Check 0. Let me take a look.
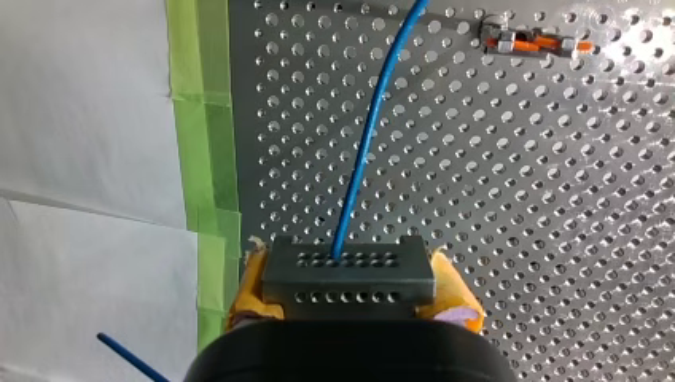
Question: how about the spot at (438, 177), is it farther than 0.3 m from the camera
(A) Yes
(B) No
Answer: A

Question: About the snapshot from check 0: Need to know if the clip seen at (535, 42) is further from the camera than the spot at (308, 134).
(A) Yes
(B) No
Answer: B

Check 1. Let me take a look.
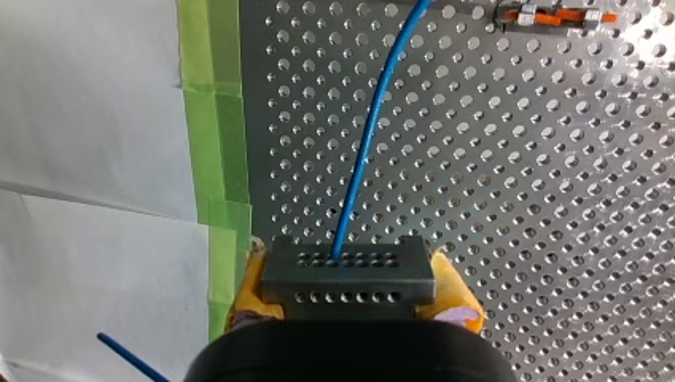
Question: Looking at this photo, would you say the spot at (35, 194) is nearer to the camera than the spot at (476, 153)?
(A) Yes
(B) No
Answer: B

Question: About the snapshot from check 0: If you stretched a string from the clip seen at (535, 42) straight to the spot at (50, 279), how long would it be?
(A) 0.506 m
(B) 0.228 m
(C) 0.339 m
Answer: A

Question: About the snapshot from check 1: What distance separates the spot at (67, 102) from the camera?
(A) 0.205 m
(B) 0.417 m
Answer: B

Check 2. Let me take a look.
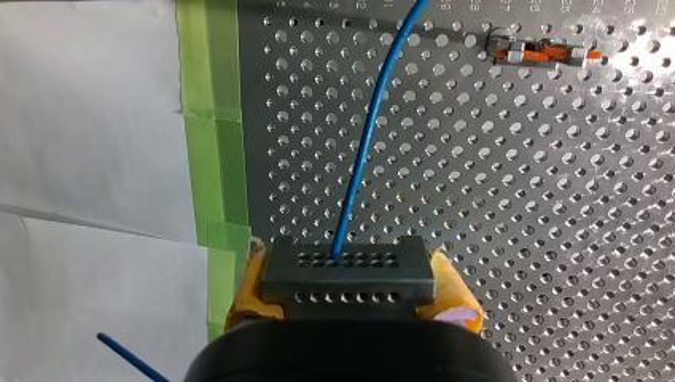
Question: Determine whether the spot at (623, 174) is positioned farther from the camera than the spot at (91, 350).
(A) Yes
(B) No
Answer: B

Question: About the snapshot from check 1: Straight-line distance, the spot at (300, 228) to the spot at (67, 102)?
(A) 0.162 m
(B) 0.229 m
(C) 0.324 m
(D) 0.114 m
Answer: B

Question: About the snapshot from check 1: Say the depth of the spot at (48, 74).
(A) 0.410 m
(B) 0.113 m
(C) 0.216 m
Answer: A

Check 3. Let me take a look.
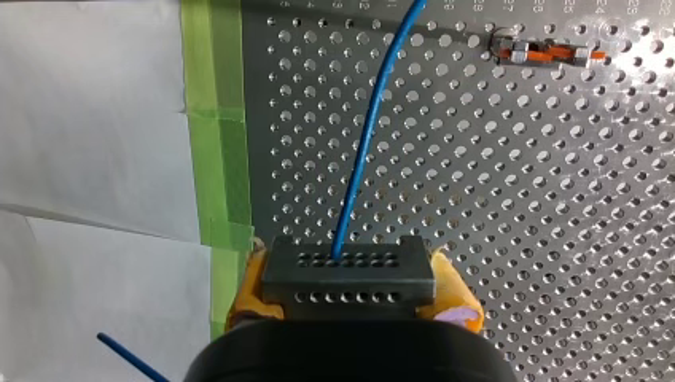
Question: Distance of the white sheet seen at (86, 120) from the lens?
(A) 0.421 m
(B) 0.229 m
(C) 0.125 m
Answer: A

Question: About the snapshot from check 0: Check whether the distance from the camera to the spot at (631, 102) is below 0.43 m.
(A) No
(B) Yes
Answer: B

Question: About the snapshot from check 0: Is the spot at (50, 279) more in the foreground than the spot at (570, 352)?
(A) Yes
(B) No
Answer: B

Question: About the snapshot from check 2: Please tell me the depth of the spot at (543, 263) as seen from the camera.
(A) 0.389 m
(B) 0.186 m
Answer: A

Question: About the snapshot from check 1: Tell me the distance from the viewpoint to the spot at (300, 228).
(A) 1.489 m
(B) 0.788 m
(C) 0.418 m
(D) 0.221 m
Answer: C

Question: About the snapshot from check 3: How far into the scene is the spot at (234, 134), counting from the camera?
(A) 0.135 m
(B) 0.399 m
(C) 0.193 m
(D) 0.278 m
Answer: B

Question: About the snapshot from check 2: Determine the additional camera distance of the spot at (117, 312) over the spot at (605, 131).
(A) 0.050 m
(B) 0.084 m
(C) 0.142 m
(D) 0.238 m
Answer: C

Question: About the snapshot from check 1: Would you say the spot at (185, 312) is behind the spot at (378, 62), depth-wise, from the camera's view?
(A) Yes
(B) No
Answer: A

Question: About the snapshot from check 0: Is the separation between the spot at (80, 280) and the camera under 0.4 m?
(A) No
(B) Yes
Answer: A

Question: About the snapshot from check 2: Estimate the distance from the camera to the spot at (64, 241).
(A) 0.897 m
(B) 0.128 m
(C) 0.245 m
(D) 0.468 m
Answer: D

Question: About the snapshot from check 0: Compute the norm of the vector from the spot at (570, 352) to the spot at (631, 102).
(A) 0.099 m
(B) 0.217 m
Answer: B

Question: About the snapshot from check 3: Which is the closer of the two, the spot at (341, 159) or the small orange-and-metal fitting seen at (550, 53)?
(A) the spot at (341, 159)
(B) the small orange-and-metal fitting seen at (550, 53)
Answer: B

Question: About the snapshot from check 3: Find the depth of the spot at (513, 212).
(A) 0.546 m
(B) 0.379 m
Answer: B

